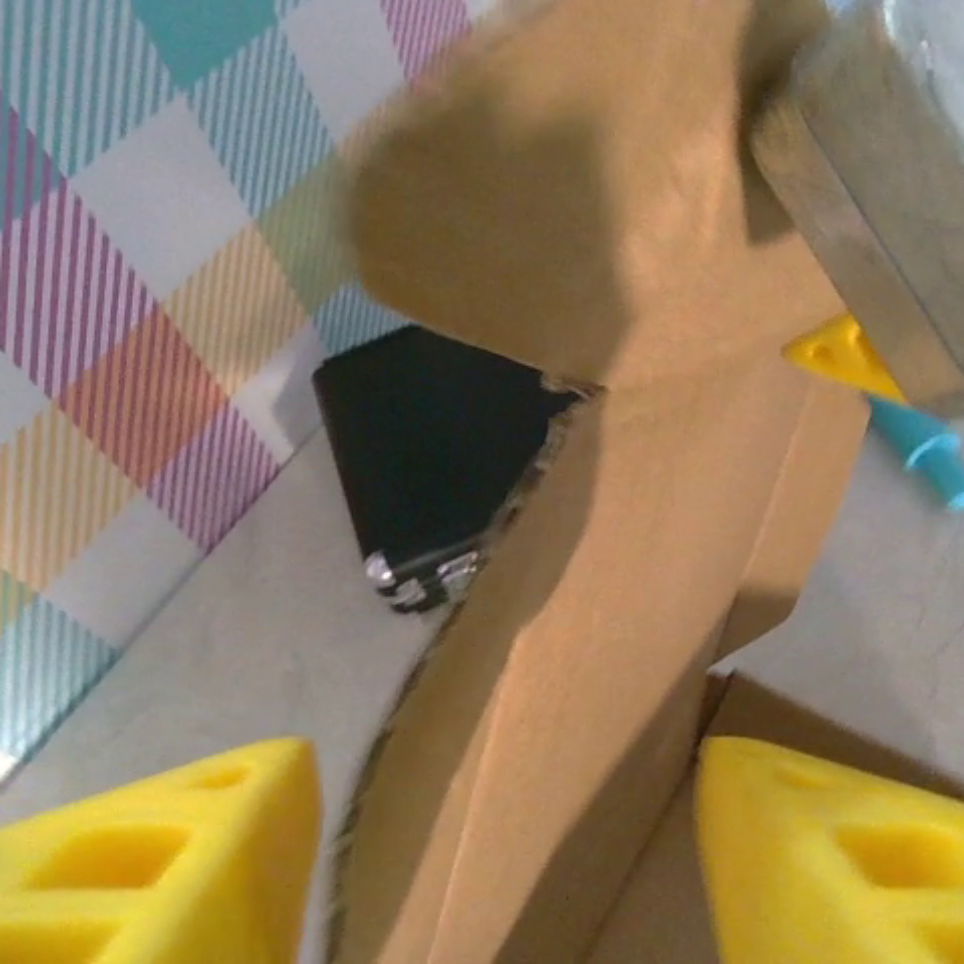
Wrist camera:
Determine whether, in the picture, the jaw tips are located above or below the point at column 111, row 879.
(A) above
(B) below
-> A
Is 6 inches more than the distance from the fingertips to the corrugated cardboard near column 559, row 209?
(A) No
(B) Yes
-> B
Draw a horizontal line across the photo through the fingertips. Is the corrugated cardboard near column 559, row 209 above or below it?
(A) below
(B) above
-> B
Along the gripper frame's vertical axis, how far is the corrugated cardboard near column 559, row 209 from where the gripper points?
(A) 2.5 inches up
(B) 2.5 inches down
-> A
